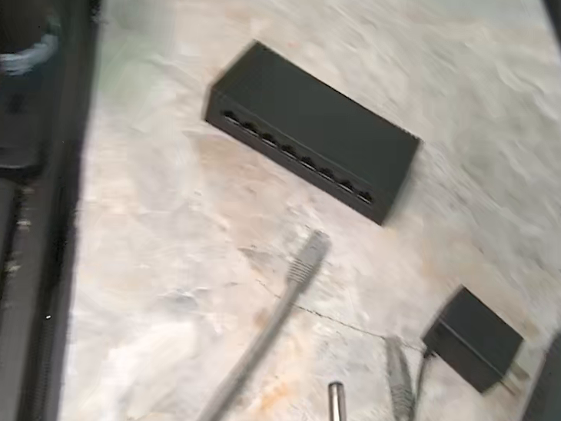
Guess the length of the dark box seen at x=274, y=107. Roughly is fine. 14 centimetres.
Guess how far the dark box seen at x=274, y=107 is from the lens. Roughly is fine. 35 centimetres.
